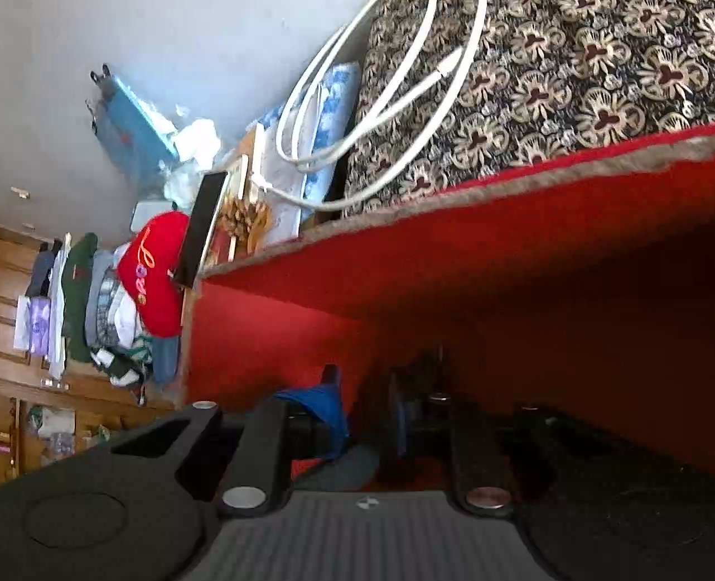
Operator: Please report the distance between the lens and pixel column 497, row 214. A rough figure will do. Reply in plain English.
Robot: Pixel column 497, row 214 lies at roughly 0.09m from the camera.
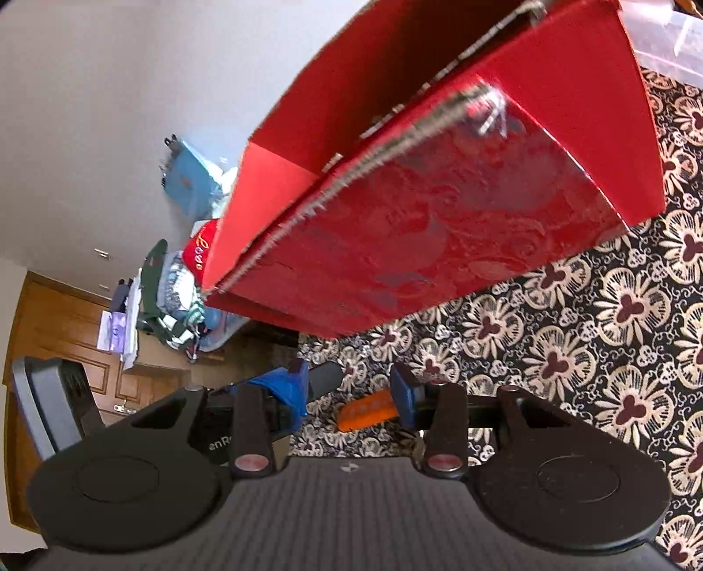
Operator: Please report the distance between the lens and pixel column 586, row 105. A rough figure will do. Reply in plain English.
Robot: Pixel column 586, row 105 lies at roughly 0.07m from the camera.
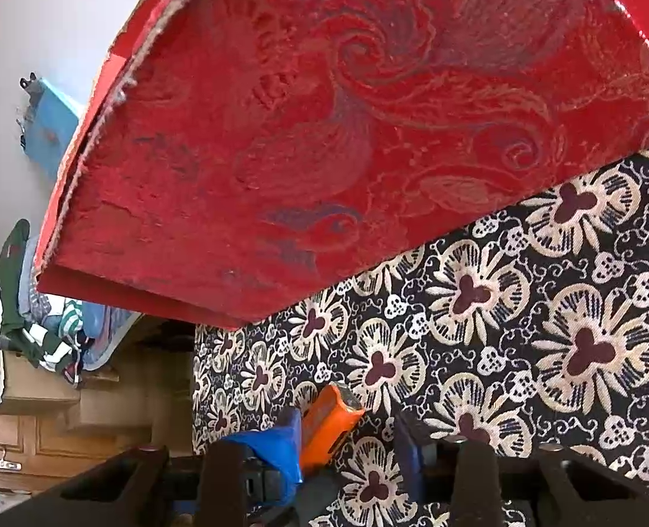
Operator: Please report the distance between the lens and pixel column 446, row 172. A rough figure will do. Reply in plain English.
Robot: Pixel column 446, row 172 lies at roughly 0.13m from the camera.
